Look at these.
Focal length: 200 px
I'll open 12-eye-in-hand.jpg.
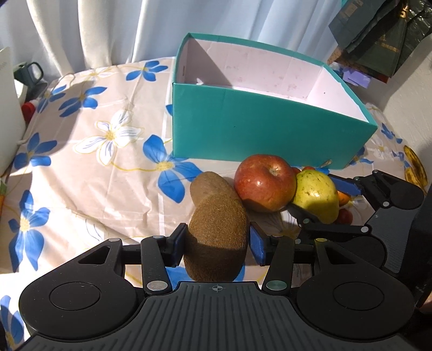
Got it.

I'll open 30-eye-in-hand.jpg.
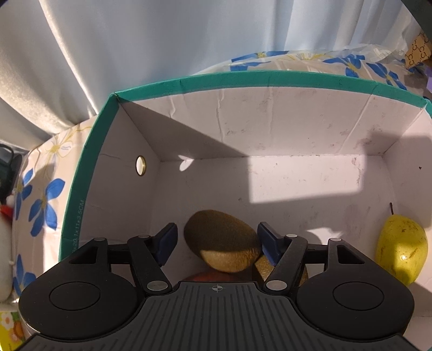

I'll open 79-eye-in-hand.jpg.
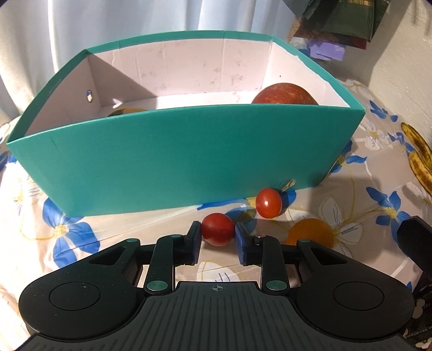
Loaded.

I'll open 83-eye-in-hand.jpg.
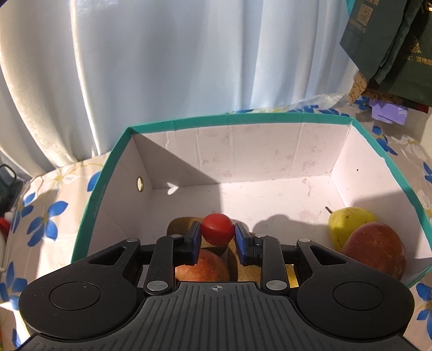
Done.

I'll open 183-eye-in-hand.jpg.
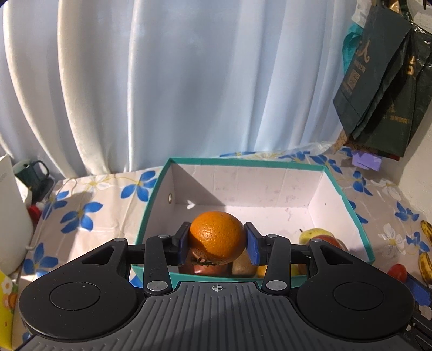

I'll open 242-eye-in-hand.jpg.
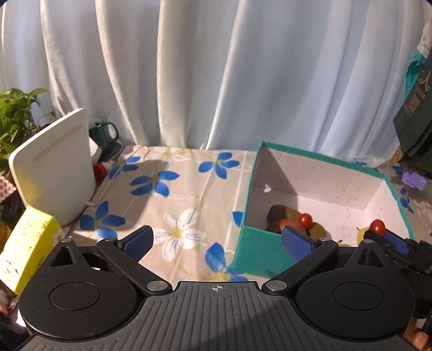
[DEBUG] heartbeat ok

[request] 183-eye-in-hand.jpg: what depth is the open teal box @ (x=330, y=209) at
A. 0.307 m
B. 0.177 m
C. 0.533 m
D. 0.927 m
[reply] A
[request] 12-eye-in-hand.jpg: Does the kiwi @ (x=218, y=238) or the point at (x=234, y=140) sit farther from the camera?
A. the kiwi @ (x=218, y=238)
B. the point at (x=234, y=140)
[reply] B
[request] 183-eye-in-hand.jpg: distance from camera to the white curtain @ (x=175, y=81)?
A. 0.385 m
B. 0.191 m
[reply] A
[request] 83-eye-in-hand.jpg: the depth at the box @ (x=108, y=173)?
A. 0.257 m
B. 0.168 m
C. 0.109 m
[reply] B
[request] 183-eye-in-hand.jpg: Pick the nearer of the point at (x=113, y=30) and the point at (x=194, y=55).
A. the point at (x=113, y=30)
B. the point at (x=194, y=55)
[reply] A
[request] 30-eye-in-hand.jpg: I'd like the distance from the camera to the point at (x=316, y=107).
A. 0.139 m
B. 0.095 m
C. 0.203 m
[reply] A
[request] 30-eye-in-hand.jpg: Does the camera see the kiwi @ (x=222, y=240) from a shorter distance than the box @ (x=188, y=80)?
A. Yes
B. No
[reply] B
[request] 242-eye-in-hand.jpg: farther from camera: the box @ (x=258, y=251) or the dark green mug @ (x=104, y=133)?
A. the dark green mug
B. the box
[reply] A
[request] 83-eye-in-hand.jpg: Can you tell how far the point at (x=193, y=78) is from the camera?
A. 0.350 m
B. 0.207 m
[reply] A
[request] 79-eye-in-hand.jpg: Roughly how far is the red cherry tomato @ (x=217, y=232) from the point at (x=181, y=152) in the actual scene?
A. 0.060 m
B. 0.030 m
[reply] A
